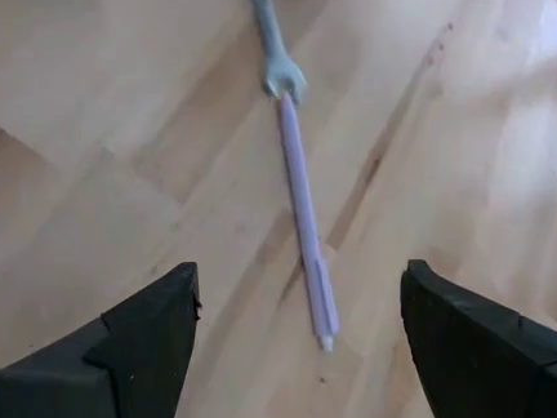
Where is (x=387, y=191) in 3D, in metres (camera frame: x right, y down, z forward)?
(0.069, -0.011, 0.268)

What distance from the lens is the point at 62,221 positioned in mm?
172

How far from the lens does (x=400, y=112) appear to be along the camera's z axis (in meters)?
0.29

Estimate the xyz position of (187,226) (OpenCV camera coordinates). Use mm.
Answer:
(-44, 8, 199)

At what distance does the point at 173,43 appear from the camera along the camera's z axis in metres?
0.21

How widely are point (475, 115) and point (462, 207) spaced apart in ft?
0.27

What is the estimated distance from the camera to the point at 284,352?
211mm

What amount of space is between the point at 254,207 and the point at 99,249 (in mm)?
79

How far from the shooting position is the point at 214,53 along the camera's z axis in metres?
0.23

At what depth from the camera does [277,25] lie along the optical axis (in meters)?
0.25

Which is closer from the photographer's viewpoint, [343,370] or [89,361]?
[89,361]

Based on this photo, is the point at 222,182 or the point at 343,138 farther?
the point at 343,138

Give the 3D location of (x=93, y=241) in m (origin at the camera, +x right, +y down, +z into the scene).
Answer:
(-0.080, 0.014, 0.177)

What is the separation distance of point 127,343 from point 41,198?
133 millimetres

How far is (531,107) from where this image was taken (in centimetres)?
37.5

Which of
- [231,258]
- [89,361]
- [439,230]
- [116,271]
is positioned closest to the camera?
[89,361]

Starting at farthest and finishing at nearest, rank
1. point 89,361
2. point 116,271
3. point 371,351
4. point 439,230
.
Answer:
point 439,230 → point 371,351 → point 116,271 → point 89,361

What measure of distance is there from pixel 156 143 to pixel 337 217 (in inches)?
4.30

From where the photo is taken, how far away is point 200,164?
209 mm

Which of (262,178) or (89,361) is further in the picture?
(262,178)

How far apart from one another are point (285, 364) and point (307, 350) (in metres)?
0.01

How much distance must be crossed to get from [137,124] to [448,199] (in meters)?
0.21

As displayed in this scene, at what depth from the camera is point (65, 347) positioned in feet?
0.20
